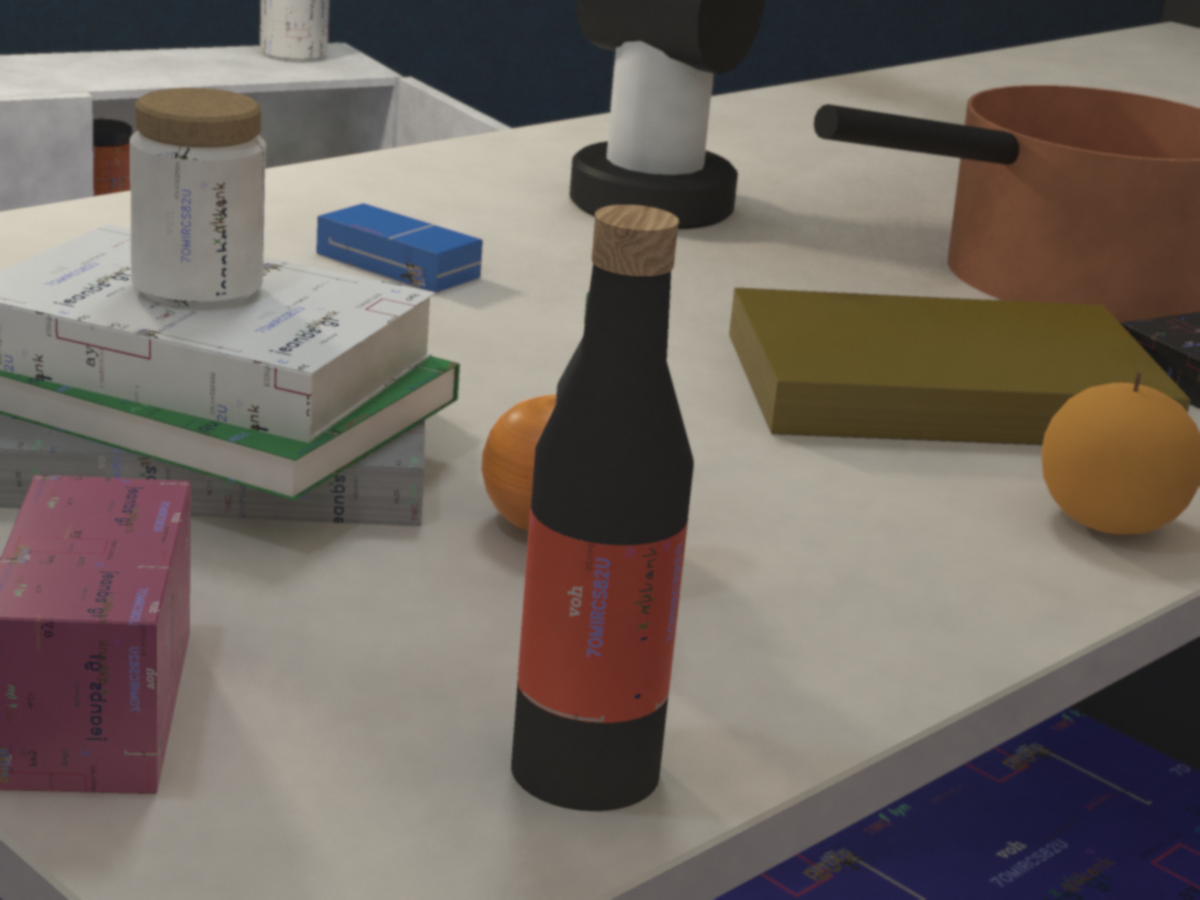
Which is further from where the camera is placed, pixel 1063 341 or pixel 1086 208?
pixel 1086 208

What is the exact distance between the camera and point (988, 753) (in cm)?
264.1

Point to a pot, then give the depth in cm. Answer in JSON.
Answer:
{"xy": [1062, 195], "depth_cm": 138.5}

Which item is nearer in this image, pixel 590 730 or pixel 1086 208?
pixel 590 730

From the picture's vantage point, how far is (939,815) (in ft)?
8.200

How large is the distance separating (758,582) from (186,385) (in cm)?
29.0

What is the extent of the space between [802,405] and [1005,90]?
45.9 centimetres

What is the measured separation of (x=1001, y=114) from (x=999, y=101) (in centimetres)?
1.1

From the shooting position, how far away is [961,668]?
0.944 metres

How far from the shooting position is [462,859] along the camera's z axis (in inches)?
30.52

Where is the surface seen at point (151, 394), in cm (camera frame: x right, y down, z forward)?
(-21.6, -2.7, 100.8)

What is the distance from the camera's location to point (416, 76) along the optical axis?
4181 mm

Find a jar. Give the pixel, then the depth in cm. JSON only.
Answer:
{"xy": [197, 197], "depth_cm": 100.9}

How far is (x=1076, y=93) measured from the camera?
5.065ft

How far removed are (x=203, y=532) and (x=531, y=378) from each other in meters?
0.280

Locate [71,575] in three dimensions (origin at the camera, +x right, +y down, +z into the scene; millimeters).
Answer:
(-201, 48, 797)

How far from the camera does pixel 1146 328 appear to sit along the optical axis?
1.311m

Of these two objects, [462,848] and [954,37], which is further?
[954,37]

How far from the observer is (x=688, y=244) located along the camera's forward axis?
149.3 centimetres
